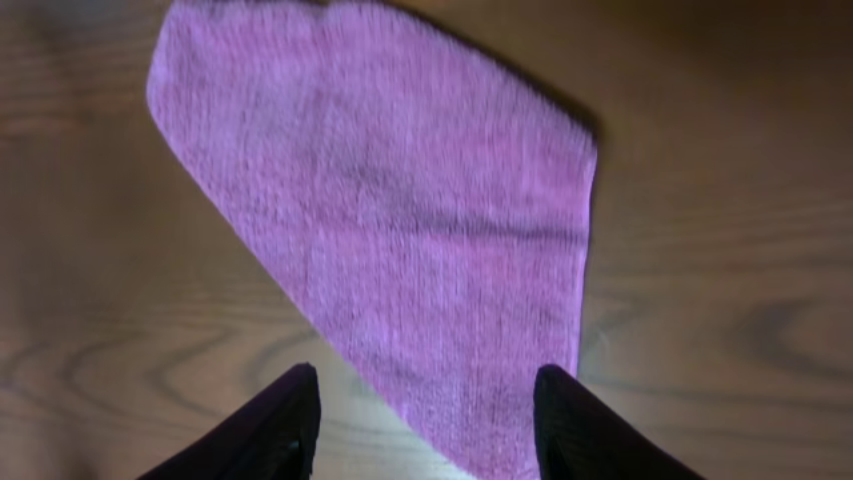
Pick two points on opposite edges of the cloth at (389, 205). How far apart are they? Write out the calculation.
Actual span ≈ 20.6 cm
Opposite edges: (293, 302), (516, 79)
Span in pixels = sqrt((516 - 293)^2 + (302 - 79)^2) = 315 px
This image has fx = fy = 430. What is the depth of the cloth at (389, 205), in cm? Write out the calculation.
Distance = focal length * actual span / span in pixels = 430 * 20.6 / 315 = 28.1 cm
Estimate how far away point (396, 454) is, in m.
0.293
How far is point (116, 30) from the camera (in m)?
0.329
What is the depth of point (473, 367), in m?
0.267
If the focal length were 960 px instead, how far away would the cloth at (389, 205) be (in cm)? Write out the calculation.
Distance = focal length * actual span / span in pixels = 960 * 20.6 / 315 = 62.8 cm
